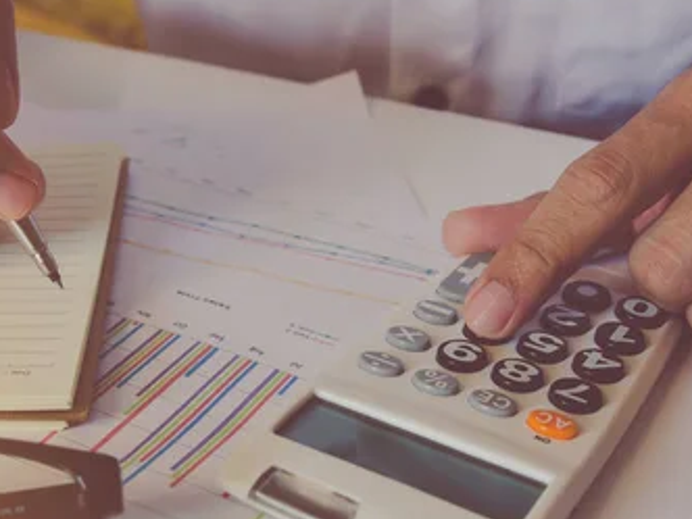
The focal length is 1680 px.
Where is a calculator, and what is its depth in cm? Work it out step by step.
Pixel: (459, 430)
Edges: (267, 513), (680, 326)
Span in pixels = √((680 - 267)² + (513 - 326)²) = 453 px
Actual span ≈ 10.2 cm
Depth = focal length × actual span / span in pixels = 1680 × 10.2 / 453 = 37.8 cm
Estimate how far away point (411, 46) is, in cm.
60.8
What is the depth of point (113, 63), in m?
0.591
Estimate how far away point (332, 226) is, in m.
0.479
